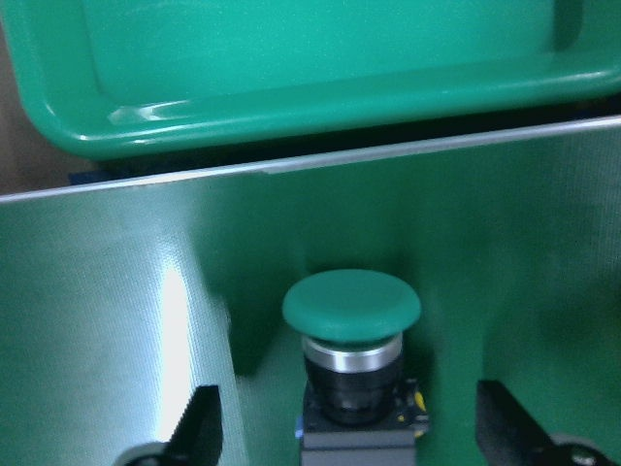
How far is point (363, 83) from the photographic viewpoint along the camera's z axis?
7.53 inches

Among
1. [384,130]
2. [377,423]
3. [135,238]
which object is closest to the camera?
[377,423]

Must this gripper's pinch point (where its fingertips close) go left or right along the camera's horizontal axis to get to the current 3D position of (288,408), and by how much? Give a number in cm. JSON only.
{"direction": "left", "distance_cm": 2.0}

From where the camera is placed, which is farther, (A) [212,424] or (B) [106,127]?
(B) [106,127]

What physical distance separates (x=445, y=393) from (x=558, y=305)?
1.89 inches

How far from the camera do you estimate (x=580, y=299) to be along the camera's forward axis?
14.9 centimetres

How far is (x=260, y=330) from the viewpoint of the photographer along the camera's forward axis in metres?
0.154

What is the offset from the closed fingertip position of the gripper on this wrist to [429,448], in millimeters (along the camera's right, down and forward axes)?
(30, 19, 1)

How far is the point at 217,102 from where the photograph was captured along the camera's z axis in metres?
0.193

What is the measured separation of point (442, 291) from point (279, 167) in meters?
0.067

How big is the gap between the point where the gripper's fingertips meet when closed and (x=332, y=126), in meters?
0.102

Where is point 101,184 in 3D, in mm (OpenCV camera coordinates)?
(-67, -15, 144)

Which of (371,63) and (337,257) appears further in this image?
(371,63)

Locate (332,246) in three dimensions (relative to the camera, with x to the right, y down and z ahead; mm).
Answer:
(6, 4, 147)

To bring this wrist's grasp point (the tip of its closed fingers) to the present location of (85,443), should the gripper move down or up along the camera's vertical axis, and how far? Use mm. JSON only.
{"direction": "down", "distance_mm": 18}

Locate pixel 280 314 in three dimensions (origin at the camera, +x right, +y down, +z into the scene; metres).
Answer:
(-0.011, 0.027, 0.152)

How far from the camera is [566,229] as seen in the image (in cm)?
14.4

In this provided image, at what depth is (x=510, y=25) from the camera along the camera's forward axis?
191mm

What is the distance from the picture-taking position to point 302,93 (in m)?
0.191

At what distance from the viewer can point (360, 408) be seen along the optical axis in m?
0.126

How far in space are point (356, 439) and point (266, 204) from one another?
2.92 inches

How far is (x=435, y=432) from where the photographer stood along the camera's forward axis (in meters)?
0.160

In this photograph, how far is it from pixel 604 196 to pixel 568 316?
4.1cm

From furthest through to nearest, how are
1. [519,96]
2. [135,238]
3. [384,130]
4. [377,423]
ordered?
[384,130], [519,96], [135,238], [377,423]

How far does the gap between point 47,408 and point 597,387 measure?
0.631ft

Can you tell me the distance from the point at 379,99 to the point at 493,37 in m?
0.061
